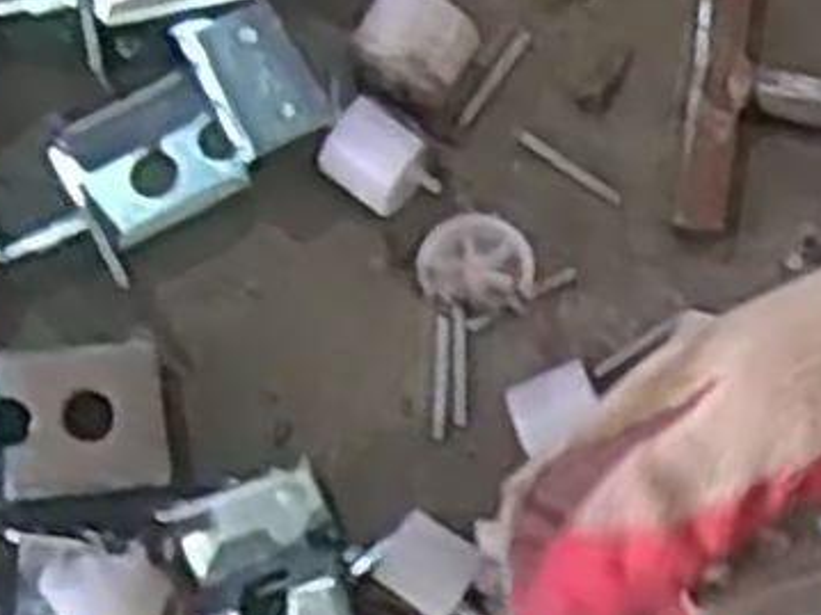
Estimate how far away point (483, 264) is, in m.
0.56
